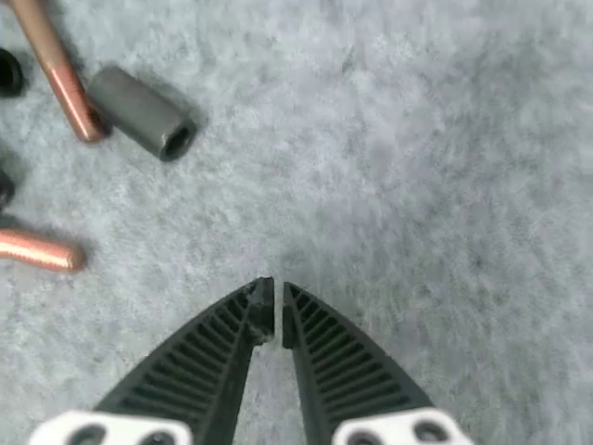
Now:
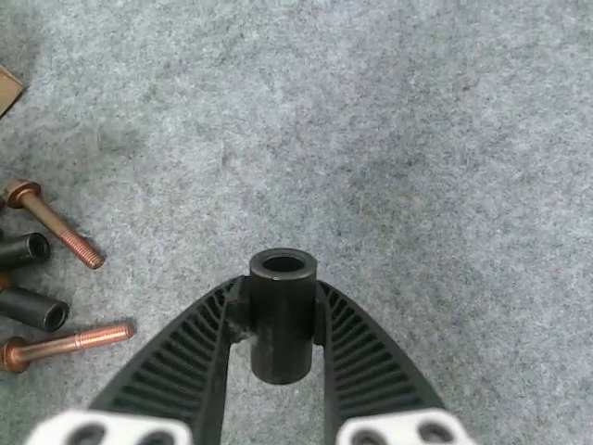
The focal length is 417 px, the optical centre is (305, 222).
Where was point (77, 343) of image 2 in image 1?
[3, 251]
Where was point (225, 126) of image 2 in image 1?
[365, 17]
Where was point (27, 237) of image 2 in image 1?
out of view
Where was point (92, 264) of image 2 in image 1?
[75, 138]
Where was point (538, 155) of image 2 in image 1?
out of view
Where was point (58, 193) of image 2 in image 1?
[70, 8]
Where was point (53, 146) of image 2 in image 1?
out of view
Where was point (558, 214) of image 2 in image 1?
out of view
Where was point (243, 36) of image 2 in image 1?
out of view
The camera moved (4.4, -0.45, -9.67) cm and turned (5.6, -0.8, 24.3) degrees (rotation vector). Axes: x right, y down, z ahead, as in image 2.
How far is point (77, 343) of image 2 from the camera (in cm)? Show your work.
Match in image 1: (3, 251)
Lens distortion: small
Corrected for the turn = (3, 251) rotated by (-5.6, 0.8, -24.3) degrees = (52, 414)
Parallax in y = 414 − 343 = 71 px
Pixels from centre = 414 − 222 = 192 px
Depth = (focal length × move down − pixels from centre × move ahead) / parallax = (417 × (-0.45) − 192 × (-9.67)) / 71 = (-187.65 − (-1856.64)) / 71 = 1668.99 / 71 = 23.5 cm
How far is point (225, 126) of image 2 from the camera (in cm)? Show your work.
Match in image 1: (365, 17)
Lens distortion: small
Corrected for the turn = (365, 17) rotated by (-5.6, 0.8, -24.3) degrees = (290, 57)
Parallax in y = 57 − 126 = -69 px
Pixels from centre = 57 − 222 = -165 px
Depth = (focal length × move down − pixels from centre × move ahead) / parallax = (417 × (-0.45) − (-165) × (-9.67)) / (-69) = (-187.65 − 1595.55) / (-69) = -1783.2 / (-69) = 25.8 cm
